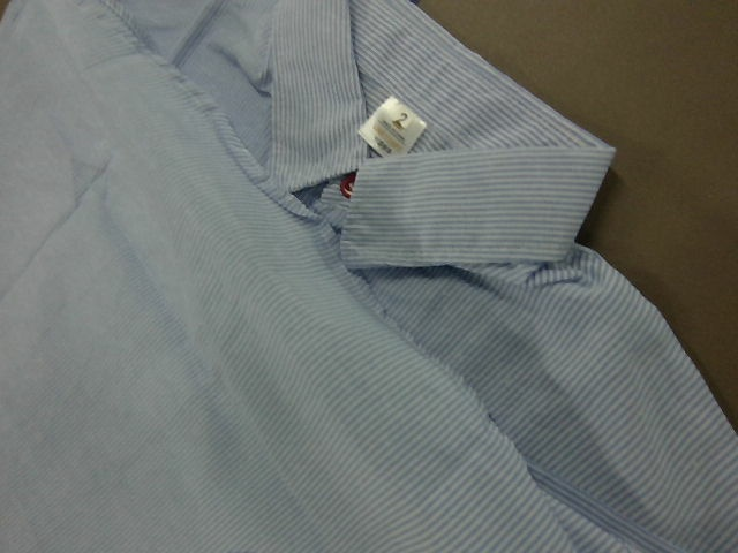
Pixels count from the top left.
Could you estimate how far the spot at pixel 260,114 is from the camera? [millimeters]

274 mm.

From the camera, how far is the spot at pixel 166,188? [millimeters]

289 mm.

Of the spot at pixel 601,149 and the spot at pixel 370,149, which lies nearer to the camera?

The spot at pixel 601,149.

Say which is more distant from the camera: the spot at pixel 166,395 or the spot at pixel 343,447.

The spot at pixel 166,395.

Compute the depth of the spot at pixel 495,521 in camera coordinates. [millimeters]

188 mm.

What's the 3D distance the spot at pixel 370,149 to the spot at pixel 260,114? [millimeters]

65 mm.

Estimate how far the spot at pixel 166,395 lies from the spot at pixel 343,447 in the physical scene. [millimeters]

124 mm.

